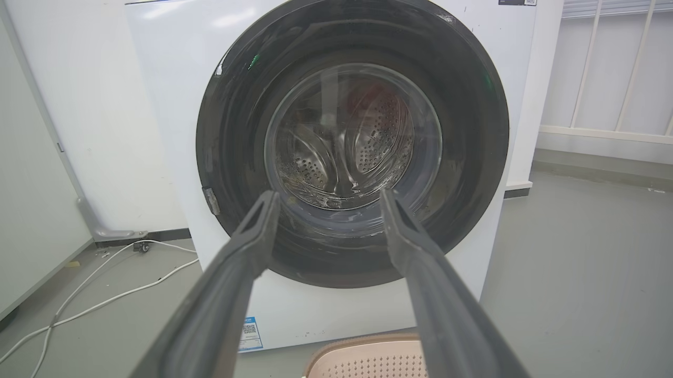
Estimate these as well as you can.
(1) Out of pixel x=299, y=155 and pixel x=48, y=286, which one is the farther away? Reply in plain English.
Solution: Pixel x=48, y=286.
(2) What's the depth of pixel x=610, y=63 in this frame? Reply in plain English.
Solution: About 51.2 inches from the camera.
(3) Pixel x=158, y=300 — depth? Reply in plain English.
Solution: Around 31.6 inches.
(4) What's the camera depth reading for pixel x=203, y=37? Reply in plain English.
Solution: Its depth is about 13.8 inches.
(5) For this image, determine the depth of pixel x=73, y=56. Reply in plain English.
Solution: 31.6 inches, roughly.
